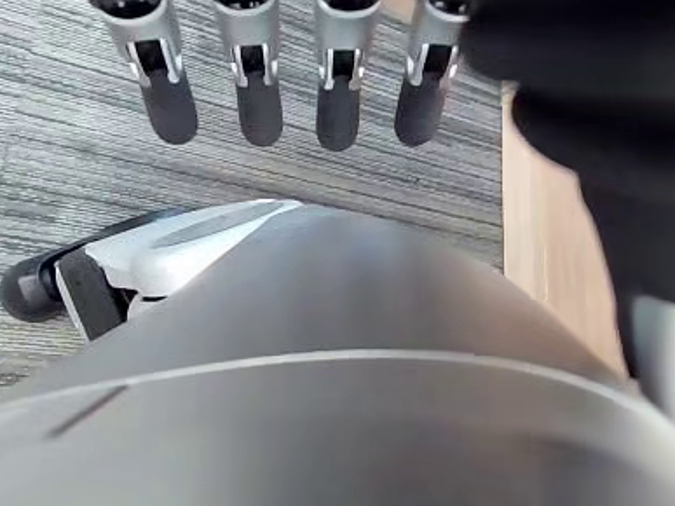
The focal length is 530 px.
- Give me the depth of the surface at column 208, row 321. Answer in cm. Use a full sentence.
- Relative to the camera, the surface at column 208, row 321 sits at a depth of 10.1 centimeters.
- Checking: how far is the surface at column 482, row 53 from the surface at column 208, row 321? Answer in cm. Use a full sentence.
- The actual distance between the surface at column 482, row 53 and the surface at column 208, row 321 is close to 6.8 centimeters.
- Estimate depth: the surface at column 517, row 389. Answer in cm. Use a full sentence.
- In camera coordinates, the surface at column 517, row 389 has a depth of 7.7 centimeters.
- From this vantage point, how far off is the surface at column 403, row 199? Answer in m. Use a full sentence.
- In this image, the depth of the surface at column 403, row 199 is roughly 0.675 meters.
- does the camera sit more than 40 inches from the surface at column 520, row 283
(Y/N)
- N
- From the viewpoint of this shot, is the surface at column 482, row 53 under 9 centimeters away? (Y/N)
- Y
